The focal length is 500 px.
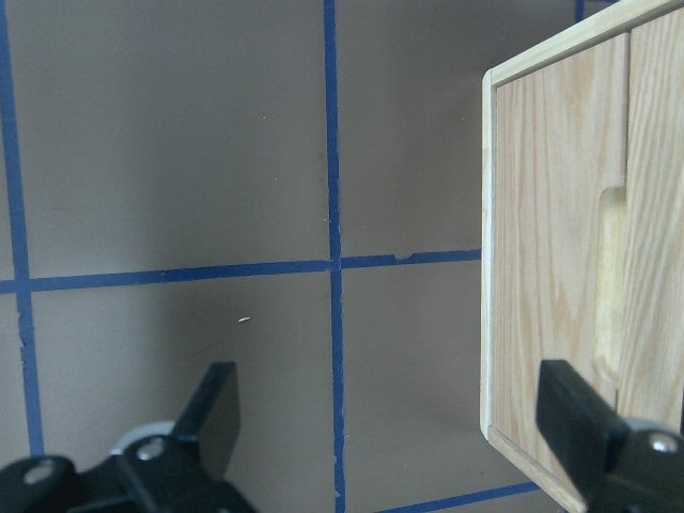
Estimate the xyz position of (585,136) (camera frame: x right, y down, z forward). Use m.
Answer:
(0.153, -0.077, 0.325)

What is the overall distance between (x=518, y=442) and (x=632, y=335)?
6.49 inches

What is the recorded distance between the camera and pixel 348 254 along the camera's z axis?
1.397ft

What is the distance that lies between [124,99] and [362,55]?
7.45 inches

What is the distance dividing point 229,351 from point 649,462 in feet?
1.162

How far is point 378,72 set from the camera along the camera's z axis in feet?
1.364

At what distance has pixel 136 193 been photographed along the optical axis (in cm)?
38.1

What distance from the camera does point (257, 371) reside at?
16.42 inches

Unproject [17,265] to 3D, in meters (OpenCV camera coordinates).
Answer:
(-0.245, 0.008, 0.366)

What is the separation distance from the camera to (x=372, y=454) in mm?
450

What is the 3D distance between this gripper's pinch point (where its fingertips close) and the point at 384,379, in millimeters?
296

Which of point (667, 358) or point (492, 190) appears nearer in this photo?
point (667, 358)

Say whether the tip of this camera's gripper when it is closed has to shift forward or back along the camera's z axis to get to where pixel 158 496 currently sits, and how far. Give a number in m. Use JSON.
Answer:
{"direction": "back", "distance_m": 0.075}

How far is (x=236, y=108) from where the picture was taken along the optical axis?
39.2 centimetres

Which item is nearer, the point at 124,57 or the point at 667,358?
the point at 667,358

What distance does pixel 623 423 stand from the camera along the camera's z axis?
4.33 inches

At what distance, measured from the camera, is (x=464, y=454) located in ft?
1.551

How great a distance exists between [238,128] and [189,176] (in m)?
0.054

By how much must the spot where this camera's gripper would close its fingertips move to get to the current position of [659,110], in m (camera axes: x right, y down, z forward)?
(0.155, -0.117, 0.110)

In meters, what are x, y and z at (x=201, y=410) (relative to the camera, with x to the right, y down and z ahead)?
(-0.035, 0.036, 0.116)

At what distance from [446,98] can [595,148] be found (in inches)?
6.00

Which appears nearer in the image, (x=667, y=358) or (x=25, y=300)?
(x=667, y=358)

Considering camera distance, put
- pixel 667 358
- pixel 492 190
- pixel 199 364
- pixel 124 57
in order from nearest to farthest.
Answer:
1. pixel 667 358
2. pixel 124 57
3. pixel 199 364
4. pixel 492 190

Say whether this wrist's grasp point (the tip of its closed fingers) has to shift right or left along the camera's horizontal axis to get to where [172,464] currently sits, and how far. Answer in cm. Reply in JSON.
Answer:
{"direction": "left", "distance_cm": 4.5}

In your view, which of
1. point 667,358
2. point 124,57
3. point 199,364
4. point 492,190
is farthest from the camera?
point 492,190

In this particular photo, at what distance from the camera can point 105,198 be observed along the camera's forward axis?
1.233 feet

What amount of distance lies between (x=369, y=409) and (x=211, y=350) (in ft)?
0.487
